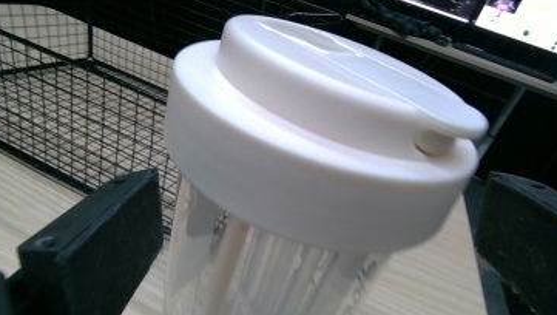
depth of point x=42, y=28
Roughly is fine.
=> 54 cm
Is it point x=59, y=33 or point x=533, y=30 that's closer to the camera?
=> Point x=59, y=33
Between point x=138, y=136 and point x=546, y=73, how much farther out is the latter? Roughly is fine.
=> 122 cm
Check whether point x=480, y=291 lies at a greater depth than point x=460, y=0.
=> No
